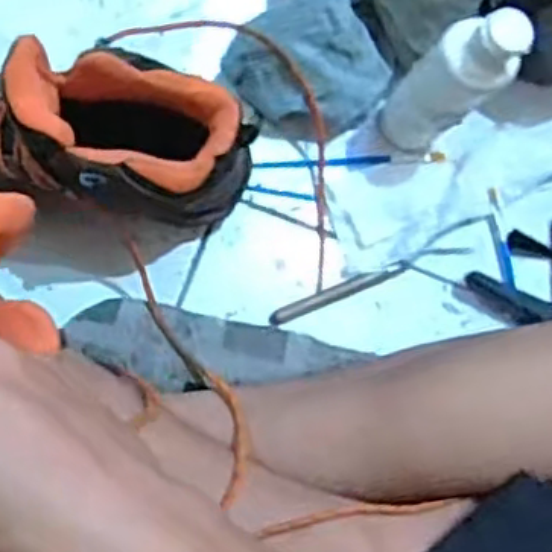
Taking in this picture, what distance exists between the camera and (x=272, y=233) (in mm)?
642

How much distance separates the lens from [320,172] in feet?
2.115

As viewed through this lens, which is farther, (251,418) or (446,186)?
(446,186)

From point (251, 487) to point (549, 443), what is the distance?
16.0cm

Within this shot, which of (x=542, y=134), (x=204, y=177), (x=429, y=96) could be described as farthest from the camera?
(x=542, y=134)

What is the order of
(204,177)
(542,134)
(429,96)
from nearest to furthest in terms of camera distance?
(204,177) < (429,96) < (542,134)

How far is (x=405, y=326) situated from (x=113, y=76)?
27.7 cm

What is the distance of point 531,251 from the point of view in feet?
2.199

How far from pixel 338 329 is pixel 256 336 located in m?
0.069

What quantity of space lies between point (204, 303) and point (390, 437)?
0.547 feet

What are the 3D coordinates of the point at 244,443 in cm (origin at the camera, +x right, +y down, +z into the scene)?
(-2.0, 9.6, 52.2)

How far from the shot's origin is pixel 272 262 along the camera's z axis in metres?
0.638

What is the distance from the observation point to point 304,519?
0.495m

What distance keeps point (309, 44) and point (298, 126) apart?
65 mm

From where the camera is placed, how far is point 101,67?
19.90 inches

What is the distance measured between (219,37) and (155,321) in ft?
0.731

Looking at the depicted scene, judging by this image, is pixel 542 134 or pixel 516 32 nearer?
pixel 516 32

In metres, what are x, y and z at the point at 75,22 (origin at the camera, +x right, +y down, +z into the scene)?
(-0.152, -0.193, 0.644)

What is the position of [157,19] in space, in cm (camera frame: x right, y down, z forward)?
(-9.1, -19.8, 66.1)

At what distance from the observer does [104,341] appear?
572 mm

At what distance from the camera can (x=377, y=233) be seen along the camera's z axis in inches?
25.50

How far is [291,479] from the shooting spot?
51.8 centimetres
